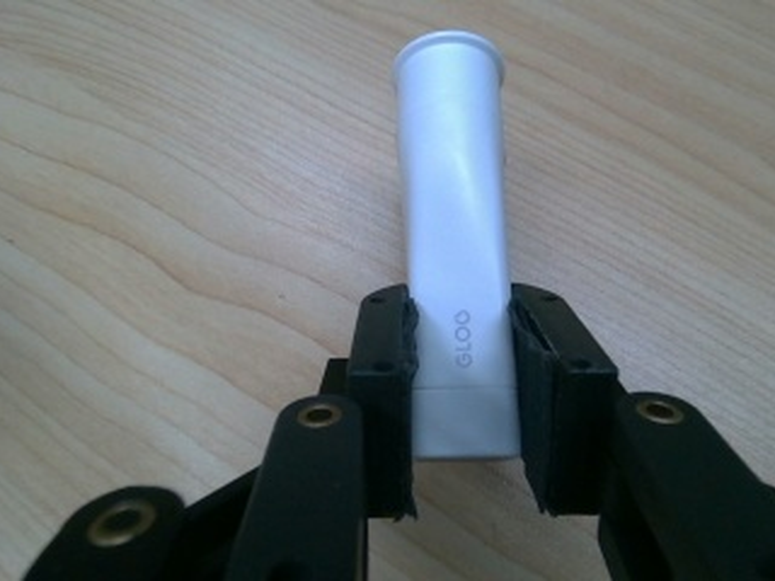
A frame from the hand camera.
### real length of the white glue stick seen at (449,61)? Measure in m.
Around 0.071 m long.

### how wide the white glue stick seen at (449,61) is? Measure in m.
Around 0.016 m, I'd say.

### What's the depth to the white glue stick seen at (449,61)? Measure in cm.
It's about 9.1 cm away.

